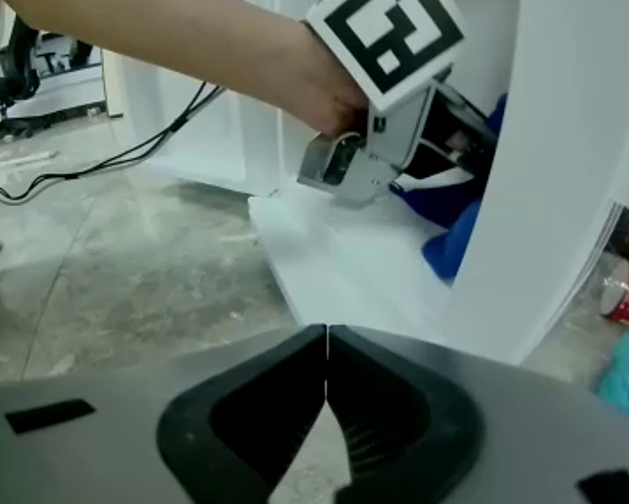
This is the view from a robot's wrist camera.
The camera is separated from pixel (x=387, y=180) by 194 mm.
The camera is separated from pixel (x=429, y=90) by 123 mm.
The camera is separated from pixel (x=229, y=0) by 126 mm.
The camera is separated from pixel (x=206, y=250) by 327 mm.
